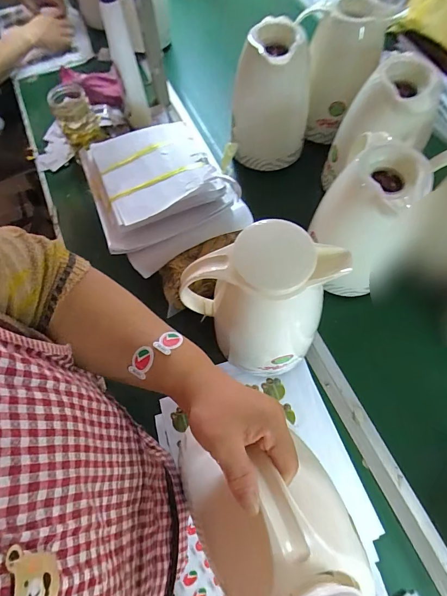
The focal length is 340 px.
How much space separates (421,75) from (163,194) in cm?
45.8

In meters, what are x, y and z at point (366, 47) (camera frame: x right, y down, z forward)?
(0.276, -0.483, 0.658)

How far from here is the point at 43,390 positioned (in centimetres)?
22.6

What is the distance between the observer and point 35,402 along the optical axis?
215mm

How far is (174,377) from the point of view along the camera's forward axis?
29.7 cm

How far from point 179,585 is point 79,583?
0.330m

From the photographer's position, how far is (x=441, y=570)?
1.457 ft

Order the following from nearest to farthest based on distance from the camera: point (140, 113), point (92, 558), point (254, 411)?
point (92, 558) < point (254, 411) < point (140, 113)

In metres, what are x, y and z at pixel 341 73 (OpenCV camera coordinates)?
(0.236, -0.451, 0.685)

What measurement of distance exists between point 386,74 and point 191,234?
402 mm

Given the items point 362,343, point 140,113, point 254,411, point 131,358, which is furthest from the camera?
point 140,113

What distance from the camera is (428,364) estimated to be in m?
0.594

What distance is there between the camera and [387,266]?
0.569 meters

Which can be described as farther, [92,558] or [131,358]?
[131,358]

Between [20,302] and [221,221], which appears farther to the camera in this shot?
[221,221]

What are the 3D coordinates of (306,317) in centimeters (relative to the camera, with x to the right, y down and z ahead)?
(12.2, 2.9, 50.4)

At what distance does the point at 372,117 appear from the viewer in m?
0.567

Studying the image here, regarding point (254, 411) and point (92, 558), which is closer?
point (92, 558)

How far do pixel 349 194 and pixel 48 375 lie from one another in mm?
445

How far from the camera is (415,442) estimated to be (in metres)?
0.594

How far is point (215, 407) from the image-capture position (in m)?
0.274

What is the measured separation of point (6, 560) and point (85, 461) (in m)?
0.075

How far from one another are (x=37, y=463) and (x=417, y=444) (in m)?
0.614
